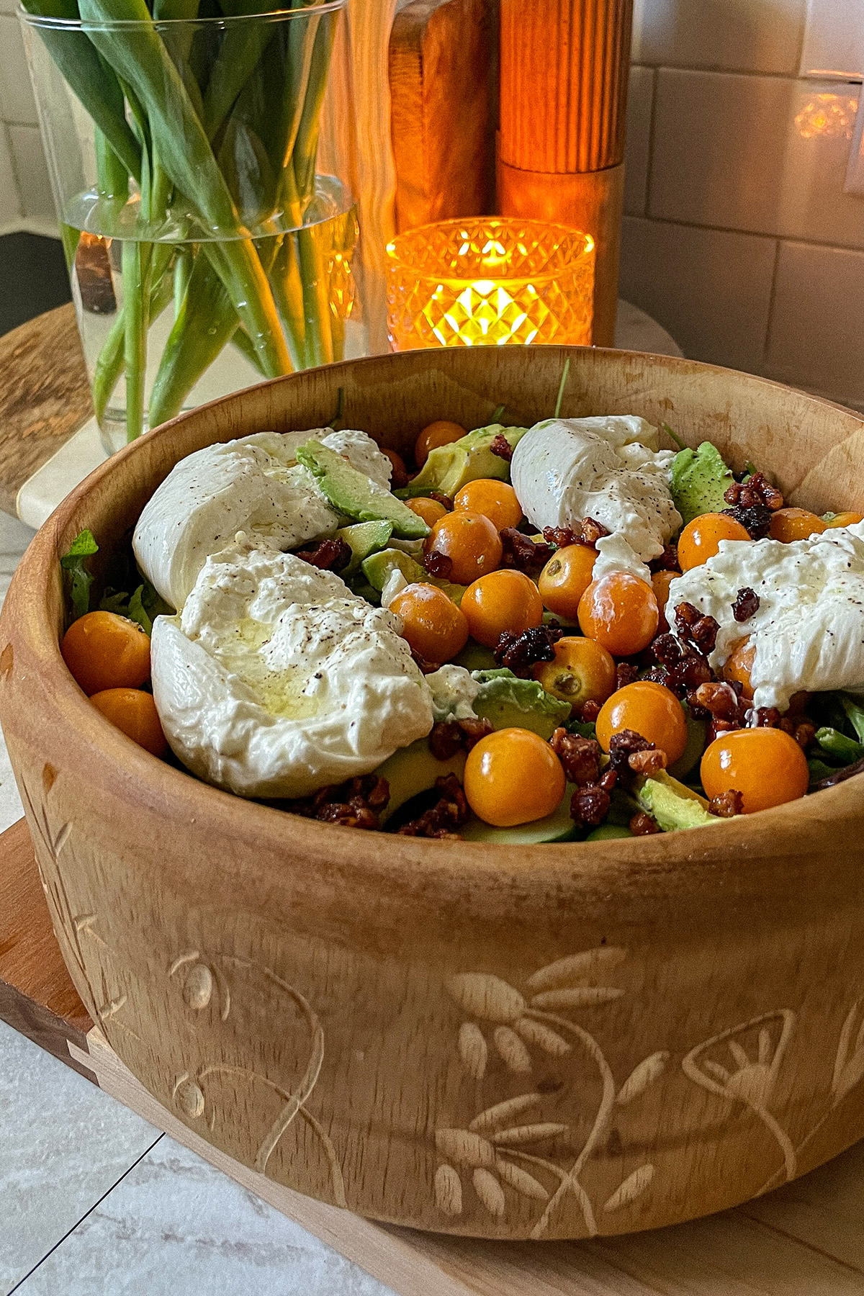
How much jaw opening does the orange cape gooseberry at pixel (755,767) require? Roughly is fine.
Just about 2 cm.
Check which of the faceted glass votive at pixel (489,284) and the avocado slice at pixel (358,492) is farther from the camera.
Looks like the faceted glass votive.
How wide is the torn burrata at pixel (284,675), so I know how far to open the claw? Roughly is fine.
7 cm wide.
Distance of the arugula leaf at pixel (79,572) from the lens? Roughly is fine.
Looks like 48 cm.
